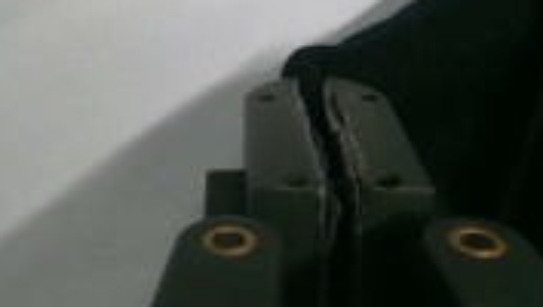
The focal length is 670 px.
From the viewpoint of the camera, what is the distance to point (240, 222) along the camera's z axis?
7.7cm

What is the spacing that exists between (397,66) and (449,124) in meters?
0.013

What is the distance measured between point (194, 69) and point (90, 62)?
0.019 m

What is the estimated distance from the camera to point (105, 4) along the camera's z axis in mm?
118

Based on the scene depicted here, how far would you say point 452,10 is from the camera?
115 millimetres

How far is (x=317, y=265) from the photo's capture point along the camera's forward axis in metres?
0.083

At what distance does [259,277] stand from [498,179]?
5.9 centimetres

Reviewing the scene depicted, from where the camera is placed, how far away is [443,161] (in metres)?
0.109

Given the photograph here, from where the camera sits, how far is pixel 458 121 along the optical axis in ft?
0.361

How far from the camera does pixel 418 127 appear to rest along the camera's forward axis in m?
0.108

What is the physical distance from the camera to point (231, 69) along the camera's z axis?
0.123 m

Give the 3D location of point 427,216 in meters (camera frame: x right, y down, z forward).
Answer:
(0.019, 0.007, 0.081)

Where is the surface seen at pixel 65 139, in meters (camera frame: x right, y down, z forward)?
(-0.033, -0.002, 0.107)

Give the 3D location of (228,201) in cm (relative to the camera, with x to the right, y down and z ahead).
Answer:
(-0.6, 0.6, 8.8)

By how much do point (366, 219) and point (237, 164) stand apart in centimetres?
3.2

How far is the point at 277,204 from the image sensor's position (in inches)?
3.17

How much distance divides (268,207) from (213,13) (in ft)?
0.187
